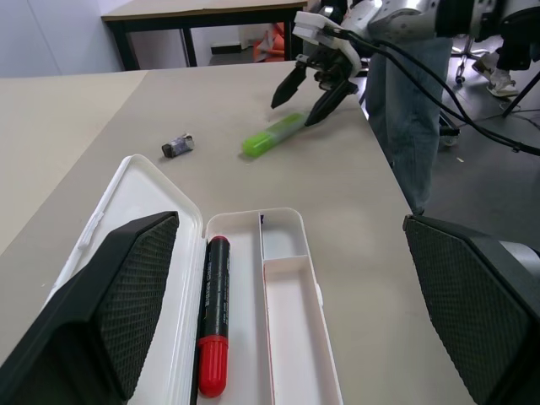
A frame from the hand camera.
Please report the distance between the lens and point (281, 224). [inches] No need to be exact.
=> Point (281, 224) sits about 12 inches away.
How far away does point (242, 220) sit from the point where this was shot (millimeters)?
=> It's about 303 millimeters away.
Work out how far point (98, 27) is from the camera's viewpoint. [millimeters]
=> I'd say 963 millimeters.
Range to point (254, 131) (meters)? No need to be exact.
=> 0.45 meters from the camera.
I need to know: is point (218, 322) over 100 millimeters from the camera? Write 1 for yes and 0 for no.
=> 1
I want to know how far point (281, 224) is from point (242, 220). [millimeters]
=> Somewhere around 36 millimeters.
